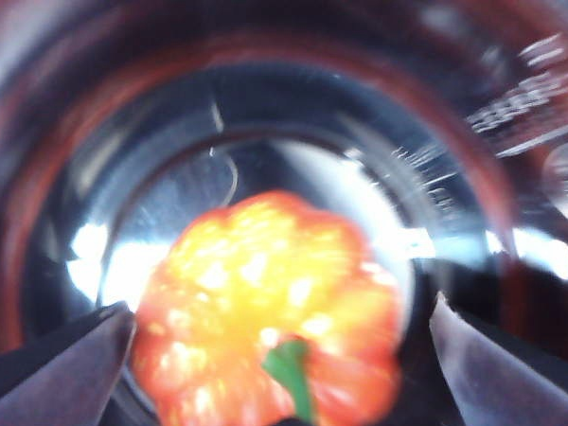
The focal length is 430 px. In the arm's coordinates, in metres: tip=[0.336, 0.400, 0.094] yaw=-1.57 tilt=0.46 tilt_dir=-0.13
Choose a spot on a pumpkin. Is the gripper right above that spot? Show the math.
Pumpkin: at (267, 311)
Where the gripper would land: (283, 308)
Offset right in the picture ≈ -0.006 m
Offset up in the picture ≈ 0.002 m
Picture right, in the arm's axes = (cos(yaw), sin(yaw)) = (cos(-1.57), sin(-1.57)) = (0.001, -1.000)
Picture up, in the arm's axes = (-sin(yaw), cos(yaw)) = (1.000, 0.001)
Move = offset right × picture right + offset up × picture up = -0.006 × (0.001, -1.000) + 0.002 × (1.000, 0.001) = (0.002, 0.006) m
New position = tip + move = (0.336, 0.400) + (0.002, 0.006) = (0.338, 0.406) m
Length of the move = √(0.002² + 0.006²) = 0.006 m
Lined up (within 0.02 m)? 0.006 < 0.02, so yes
